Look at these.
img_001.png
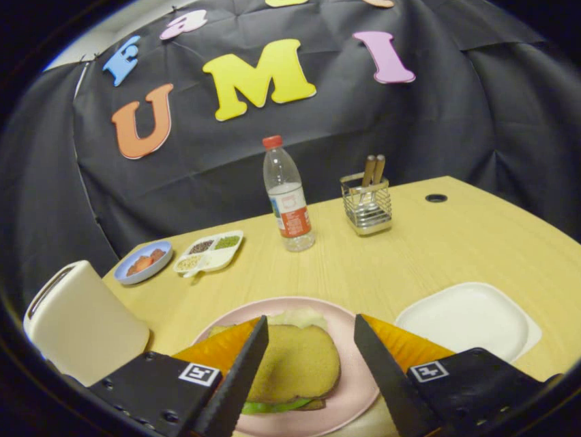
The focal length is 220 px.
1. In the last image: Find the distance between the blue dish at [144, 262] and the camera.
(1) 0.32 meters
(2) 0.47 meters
(2)
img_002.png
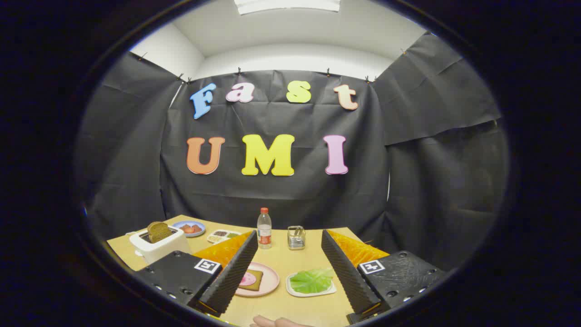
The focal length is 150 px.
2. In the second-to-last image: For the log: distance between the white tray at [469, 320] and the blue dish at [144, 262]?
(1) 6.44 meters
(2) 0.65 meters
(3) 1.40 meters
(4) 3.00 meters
(2)
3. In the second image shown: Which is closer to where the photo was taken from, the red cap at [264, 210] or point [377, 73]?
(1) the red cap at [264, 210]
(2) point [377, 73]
(1)
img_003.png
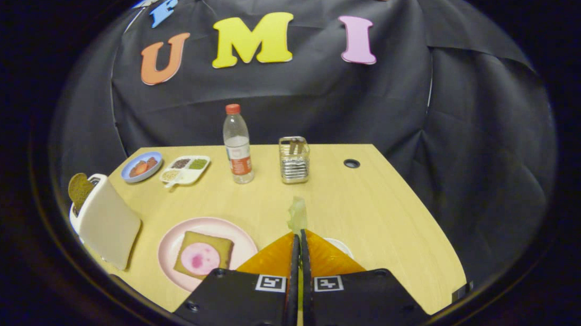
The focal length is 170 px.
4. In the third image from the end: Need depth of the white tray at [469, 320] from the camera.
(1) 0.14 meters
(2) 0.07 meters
(1)
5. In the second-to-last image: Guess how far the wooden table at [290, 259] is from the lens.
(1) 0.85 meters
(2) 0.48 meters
(2)
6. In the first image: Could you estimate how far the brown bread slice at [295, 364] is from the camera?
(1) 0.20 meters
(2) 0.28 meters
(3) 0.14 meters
(3)
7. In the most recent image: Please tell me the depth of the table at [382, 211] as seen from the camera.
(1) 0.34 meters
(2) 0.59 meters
(1)
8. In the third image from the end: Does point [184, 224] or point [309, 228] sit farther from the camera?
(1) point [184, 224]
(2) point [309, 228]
(1)
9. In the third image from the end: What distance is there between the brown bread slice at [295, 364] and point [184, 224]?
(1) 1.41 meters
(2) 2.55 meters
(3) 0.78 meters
(3)
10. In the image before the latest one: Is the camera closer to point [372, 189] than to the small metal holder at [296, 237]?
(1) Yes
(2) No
(2)
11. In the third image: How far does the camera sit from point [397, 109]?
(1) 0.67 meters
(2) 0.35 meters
(1)
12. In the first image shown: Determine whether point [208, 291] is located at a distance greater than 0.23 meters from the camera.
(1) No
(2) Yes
(2)
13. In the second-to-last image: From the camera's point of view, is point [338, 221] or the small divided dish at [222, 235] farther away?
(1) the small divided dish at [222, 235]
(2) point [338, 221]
(2)
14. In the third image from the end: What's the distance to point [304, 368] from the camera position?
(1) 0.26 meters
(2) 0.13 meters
(2)
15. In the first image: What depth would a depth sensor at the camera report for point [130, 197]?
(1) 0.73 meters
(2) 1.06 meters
(1)
